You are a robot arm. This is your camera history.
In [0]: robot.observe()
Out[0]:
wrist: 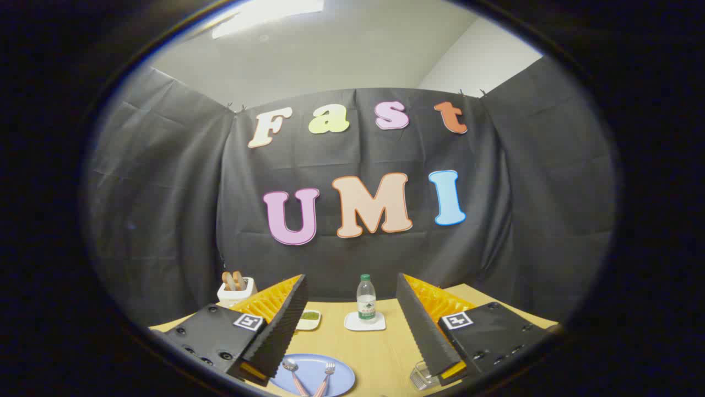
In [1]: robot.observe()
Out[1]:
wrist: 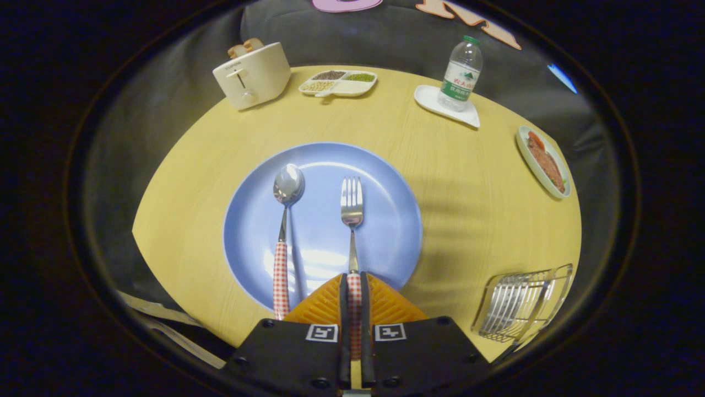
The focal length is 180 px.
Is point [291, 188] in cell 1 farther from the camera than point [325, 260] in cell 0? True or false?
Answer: False.
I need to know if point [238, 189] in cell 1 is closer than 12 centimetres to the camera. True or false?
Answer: False.
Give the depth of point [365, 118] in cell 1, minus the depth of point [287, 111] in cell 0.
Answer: -58.5 centimetres.
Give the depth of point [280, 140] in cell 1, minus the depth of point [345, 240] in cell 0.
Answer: -50.2 centimetres.
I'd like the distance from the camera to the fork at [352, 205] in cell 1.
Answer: Approximately 18.7 centimetres.
